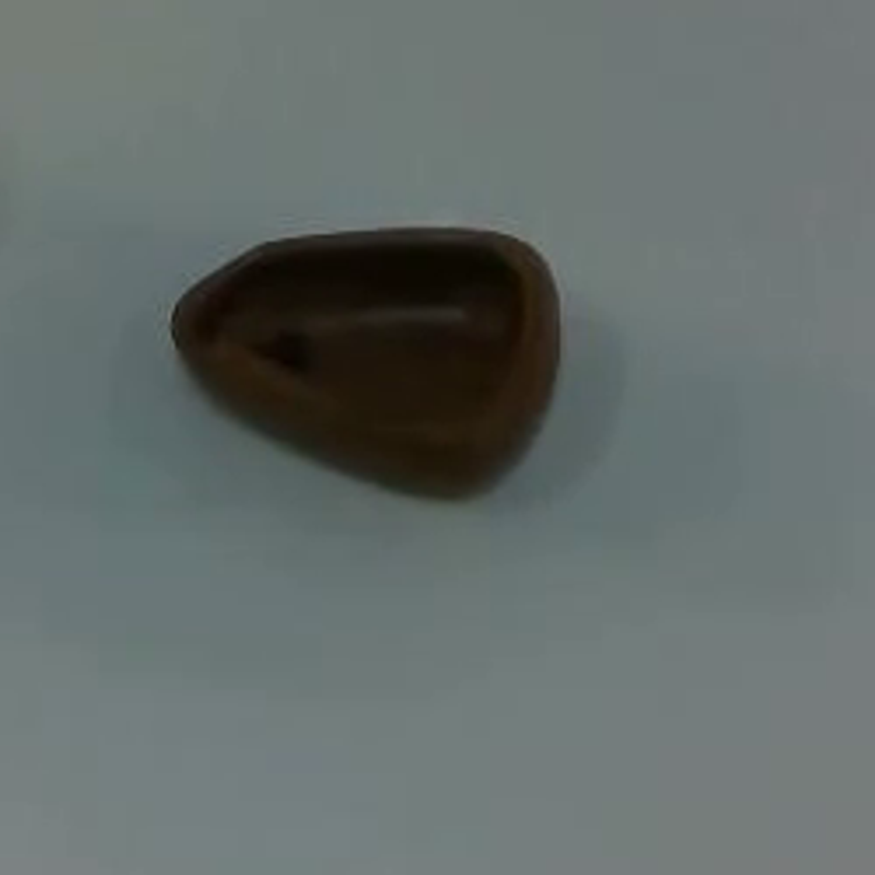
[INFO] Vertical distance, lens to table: 38.7 cm
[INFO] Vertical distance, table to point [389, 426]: 1.6 cm
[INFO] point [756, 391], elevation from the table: 0.0 cm
